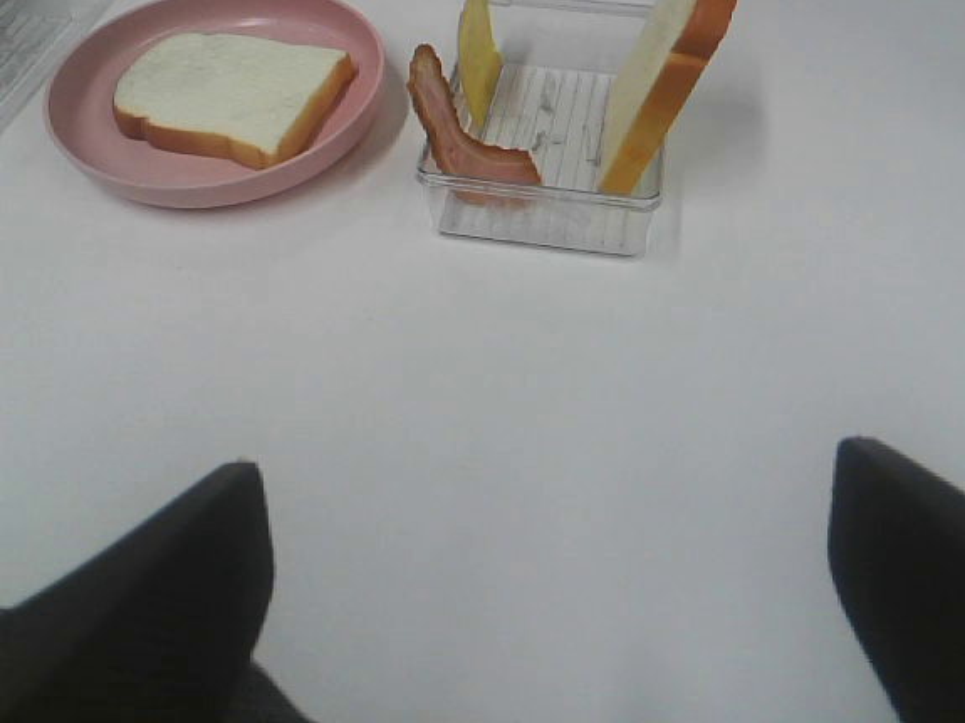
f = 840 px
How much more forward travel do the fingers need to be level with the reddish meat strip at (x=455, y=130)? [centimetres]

around 37 centimetres

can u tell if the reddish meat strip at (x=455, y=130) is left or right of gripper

left

